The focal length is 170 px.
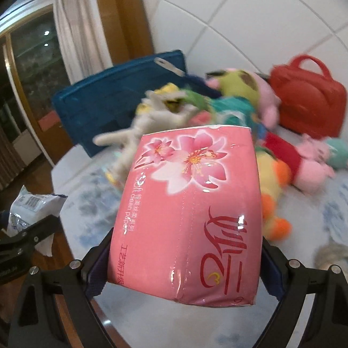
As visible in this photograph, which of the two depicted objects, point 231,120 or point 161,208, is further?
point 231,120

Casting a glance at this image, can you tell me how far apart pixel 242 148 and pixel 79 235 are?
1.349ft

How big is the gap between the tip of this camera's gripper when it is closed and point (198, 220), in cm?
5.2

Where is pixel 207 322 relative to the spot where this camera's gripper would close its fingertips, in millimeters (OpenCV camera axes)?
(37, 183, 44)

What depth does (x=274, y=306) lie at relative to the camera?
16.0 centimetres

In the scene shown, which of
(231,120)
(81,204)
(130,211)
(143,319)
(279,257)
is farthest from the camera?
(81,204)

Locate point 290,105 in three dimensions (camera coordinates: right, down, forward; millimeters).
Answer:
(377, -231, 407)

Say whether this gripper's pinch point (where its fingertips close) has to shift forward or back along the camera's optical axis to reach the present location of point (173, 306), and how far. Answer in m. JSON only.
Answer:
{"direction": "forward", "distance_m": 0.076}

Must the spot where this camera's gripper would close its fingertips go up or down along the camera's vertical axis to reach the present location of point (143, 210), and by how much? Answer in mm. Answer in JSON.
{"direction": "up", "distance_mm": 22}

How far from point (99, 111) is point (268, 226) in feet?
1.906

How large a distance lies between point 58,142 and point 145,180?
2.028m

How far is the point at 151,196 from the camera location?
0.311 feet

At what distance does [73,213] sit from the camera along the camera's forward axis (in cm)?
40.7

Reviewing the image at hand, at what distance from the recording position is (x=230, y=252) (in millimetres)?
69

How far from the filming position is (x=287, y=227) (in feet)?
0.656

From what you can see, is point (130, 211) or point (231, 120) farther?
point (231, 120)

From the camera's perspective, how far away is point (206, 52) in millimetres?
691

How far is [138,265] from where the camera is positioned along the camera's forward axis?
75 mm

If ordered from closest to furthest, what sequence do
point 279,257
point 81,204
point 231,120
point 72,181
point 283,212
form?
1. point 279,257
2. point 283,212
3. point 231,120
4. point 81,204
5. point 72,181

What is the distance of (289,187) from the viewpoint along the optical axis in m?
0.318

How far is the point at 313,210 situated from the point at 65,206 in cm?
67.3

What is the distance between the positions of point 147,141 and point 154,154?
0.055ft

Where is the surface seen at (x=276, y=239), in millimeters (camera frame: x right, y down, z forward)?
(157, 100, 204)

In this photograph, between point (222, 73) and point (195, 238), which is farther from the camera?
point (222, 73)

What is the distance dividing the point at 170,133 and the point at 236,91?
12.91 inches

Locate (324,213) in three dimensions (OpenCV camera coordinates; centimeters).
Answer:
(33.0, 8.3, 24.4)

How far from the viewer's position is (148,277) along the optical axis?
0.229 ft
